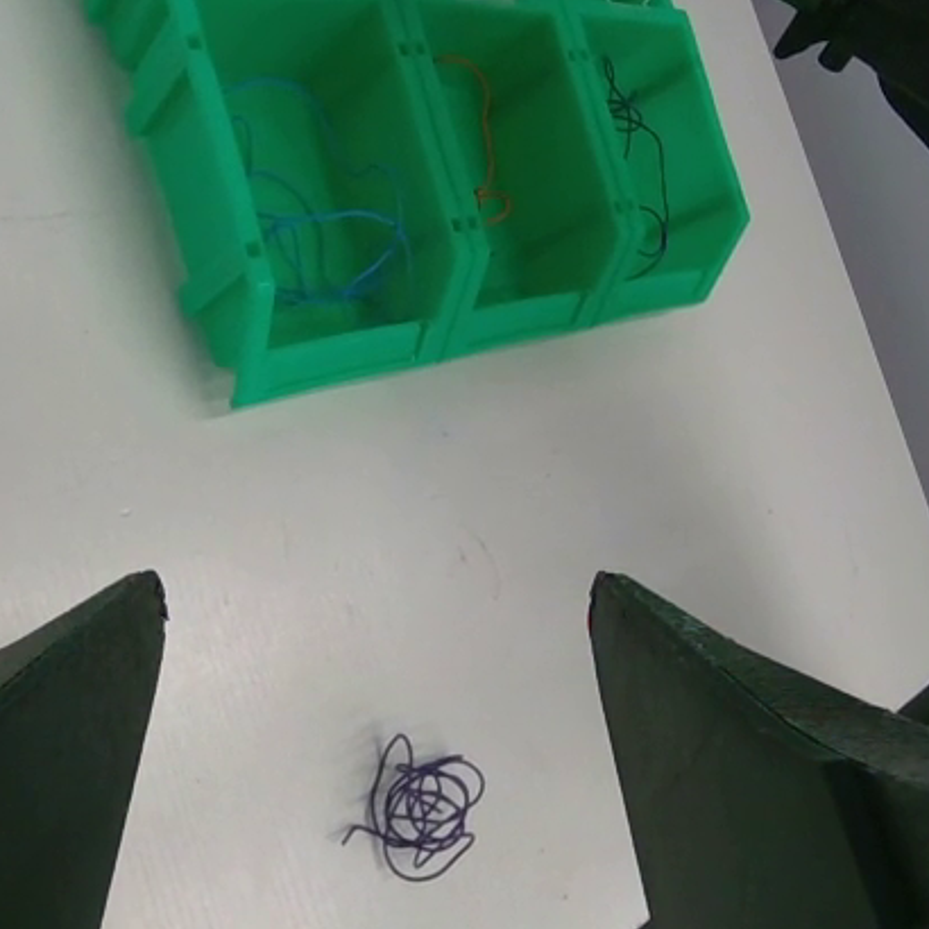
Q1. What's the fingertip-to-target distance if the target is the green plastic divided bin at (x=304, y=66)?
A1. Estimated at 0.392 m.

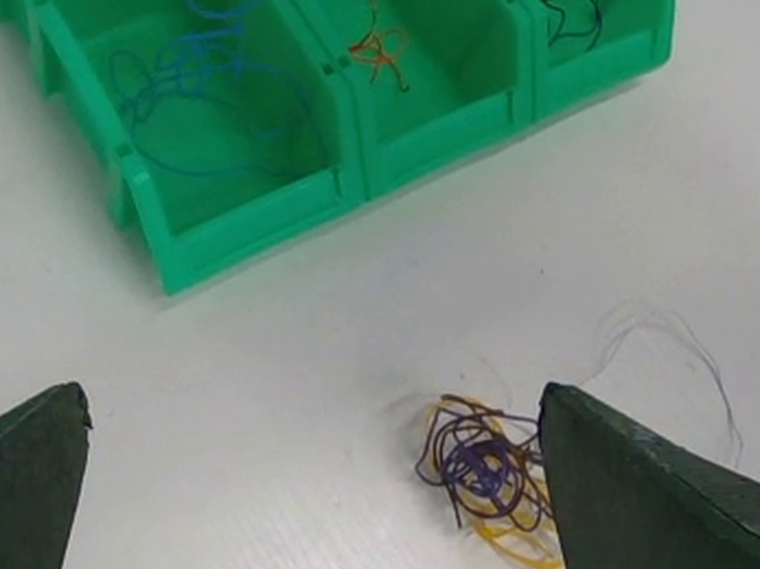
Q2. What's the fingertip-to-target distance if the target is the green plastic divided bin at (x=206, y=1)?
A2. Estimated at 0.403 m.

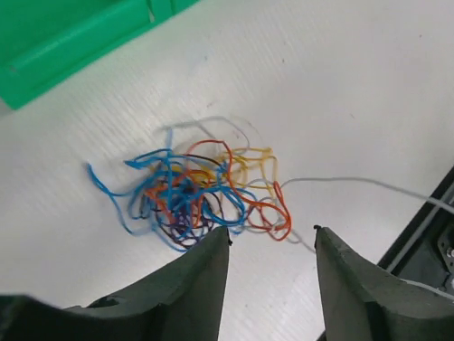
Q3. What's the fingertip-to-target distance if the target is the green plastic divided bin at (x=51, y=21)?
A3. Estimated at 0.208 m.

